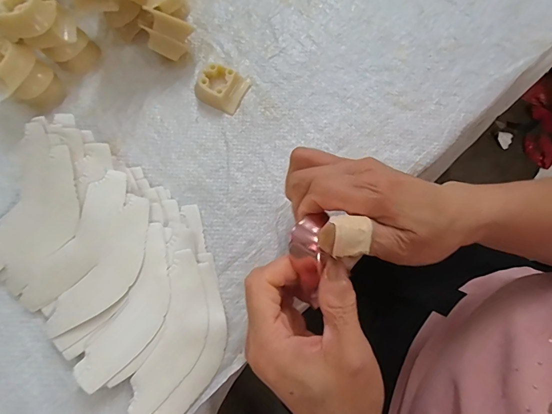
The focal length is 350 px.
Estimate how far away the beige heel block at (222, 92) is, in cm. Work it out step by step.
Opposite edges: (199, 75), (242, 99)
Physical size ≈ 4.4 cm
Apparent size = √((242 - 199)² + (99 - 75)²) = 49 px
Distance = focal length · physical size / apparent size = 350 · 4.4 / 49 = 31.4 cm
